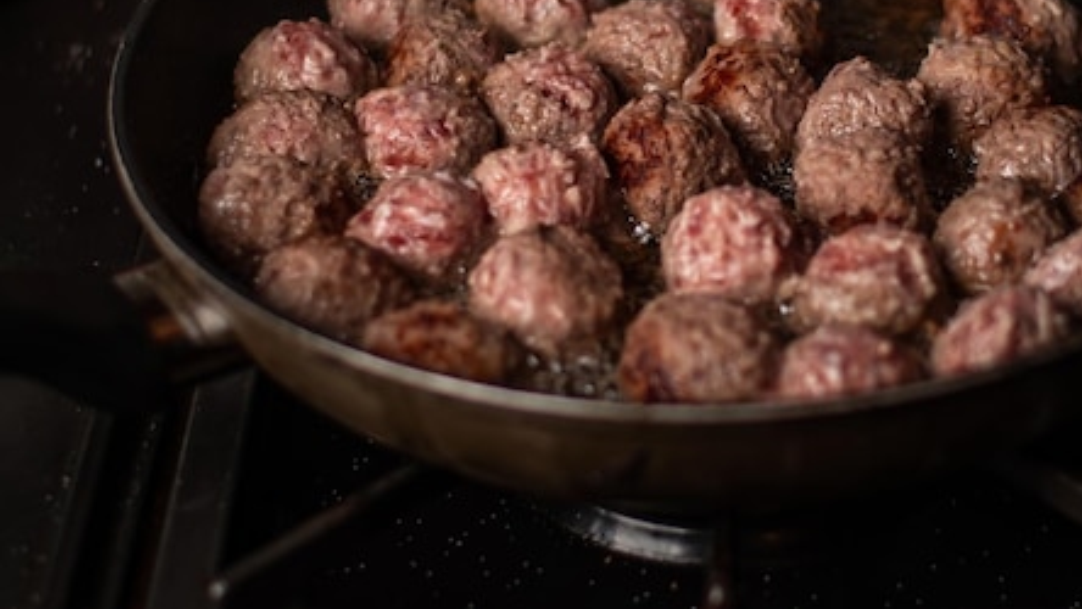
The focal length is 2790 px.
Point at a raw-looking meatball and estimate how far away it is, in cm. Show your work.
Position in the image: (332, 283)
Endpoints: (254, 276), (417, 293)
Span in pixels = √((417 − 254)² + (293 − 276)²) = 164 px
Physical span ≈ 3.7 cm
Distance = focal length × physical span / span in pixels = 2790 × 3.7 / 164 = 62.9 cm
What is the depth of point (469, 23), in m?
0.741
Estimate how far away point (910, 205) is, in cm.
67.1
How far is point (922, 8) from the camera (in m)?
0.786
